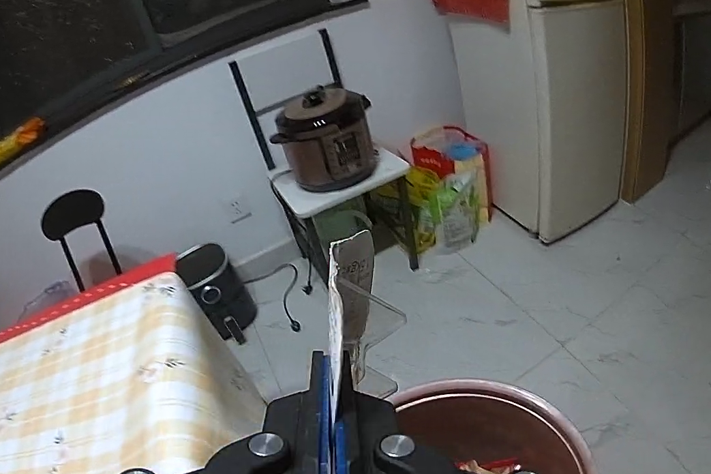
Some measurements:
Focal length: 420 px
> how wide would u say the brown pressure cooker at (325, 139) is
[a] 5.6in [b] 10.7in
b
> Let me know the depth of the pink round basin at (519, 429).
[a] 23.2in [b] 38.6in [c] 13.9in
c
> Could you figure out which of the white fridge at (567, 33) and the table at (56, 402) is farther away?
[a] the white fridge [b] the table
a
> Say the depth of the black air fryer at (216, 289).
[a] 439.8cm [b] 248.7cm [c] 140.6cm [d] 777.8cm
c
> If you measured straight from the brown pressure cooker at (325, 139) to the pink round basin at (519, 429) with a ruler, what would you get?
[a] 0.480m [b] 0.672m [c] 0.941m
c
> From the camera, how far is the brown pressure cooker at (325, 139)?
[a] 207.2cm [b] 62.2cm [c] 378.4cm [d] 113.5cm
d
